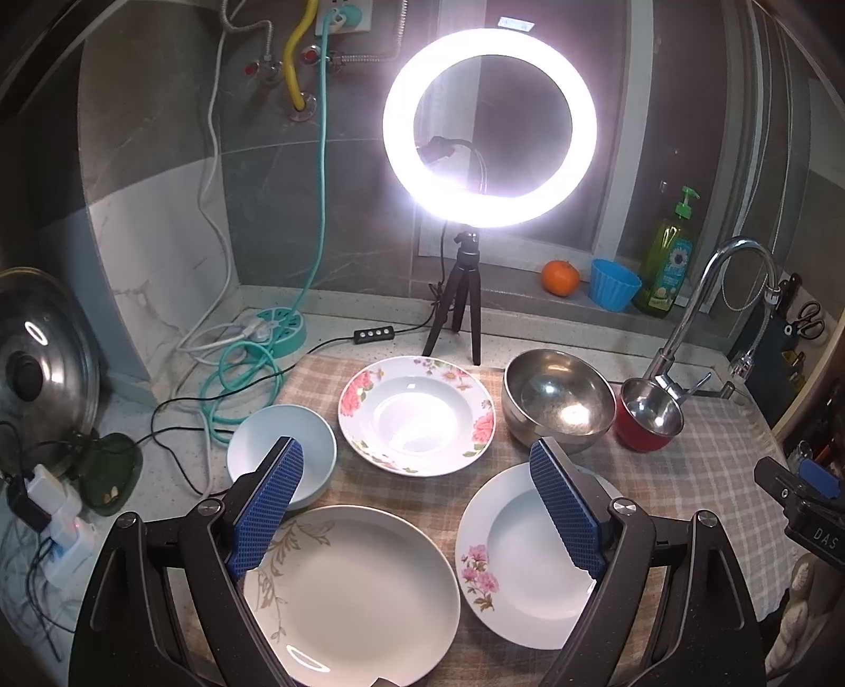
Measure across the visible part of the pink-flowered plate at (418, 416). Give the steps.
Physical size ≈ 17.6 cm
Edges: (338, 416), (494, 416)
Apparent size = 494 - 338 = 156 px
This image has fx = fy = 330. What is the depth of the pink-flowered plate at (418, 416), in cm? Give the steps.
Distance from the camera = focal length × physical size / apparent size = 330 × 17.6 / 156 = 37.2 cm
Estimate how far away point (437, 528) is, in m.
0.284
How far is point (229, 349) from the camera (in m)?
0.394
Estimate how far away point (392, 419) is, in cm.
38.0
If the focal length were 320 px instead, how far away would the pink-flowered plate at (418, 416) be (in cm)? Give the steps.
Distance from the camera = focal length × physical size / apparent size = 320 × 17.6 / 156 = 36.1 cm
